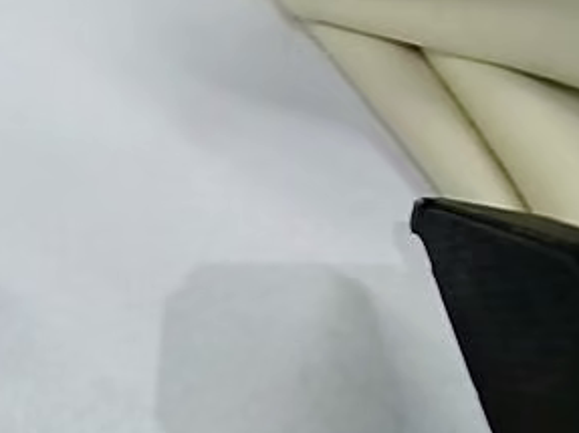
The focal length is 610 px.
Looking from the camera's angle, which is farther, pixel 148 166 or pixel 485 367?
pixel 148 166

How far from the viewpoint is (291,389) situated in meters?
0.110

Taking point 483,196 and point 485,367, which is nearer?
point 485,367

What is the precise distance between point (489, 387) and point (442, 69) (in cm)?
7.8

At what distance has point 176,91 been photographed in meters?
0.134

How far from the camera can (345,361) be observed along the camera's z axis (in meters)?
0.115

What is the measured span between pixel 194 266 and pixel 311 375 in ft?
0.095

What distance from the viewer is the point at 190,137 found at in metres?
0.130

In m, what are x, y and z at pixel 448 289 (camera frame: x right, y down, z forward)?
(0.022, 0.010, 0.095)

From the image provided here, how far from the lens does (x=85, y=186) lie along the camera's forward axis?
0.390ft

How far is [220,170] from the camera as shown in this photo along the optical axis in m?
0.128

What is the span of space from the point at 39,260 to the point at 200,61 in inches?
2.35

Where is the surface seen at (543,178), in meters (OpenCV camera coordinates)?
(0.048, -0.008, 0.132)

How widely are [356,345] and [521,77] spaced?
0.222 feet

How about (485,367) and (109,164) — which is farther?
(109,164)

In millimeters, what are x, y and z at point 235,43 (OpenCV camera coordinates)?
(-13, -41, 143)

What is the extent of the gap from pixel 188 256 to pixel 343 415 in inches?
1.56

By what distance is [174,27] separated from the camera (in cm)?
14.2

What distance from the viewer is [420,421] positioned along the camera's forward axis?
4.43 inches

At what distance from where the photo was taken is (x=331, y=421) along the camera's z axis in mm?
109

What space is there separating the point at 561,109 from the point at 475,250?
61mm
